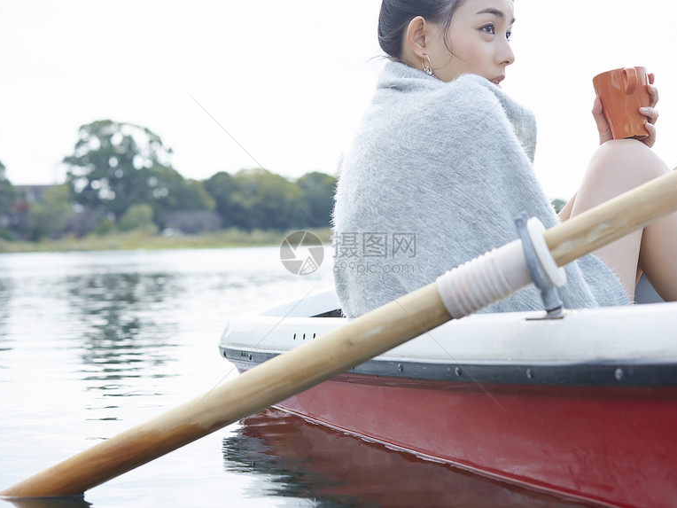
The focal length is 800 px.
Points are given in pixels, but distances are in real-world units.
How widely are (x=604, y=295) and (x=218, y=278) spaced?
12701mm

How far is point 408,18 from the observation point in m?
2.48

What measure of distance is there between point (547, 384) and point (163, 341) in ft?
14.1

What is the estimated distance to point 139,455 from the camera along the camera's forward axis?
2.11 m

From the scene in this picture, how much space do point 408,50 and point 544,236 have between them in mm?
1002

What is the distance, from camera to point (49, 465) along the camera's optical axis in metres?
2.68

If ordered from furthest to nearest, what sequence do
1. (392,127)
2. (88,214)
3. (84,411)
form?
1. (88,214)
2. (84,411)
3. (392,127)

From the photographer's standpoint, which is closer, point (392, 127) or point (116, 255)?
point (392, 127)

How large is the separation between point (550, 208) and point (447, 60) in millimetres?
630

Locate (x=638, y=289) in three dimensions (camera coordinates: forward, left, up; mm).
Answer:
(2617, -980, -116)

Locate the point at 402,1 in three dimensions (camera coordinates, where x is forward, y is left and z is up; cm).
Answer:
(247, -20, 78)

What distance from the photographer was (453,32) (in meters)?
2.38

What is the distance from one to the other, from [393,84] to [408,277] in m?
0.56

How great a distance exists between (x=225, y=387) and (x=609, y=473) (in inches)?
37.4

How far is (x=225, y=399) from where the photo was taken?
6.54 feet

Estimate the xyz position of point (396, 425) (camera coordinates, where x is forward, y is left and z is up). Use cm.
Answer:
(250, -18, -54)

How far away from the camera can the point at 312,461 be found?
8.69 ft

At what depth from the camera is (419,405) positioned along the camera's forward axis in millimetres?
2349

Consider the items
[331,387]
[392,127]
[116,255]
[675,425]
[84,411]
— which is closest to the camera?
[675,425]

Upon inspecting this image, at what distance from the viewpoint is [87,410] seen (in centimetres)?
350

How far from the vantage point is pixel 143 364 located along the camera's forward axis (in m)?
4.73

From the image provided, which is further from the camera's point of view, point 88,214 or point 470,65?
point 88,214

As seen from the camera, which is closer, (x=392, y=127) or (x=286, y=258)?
(x=392, y=127)
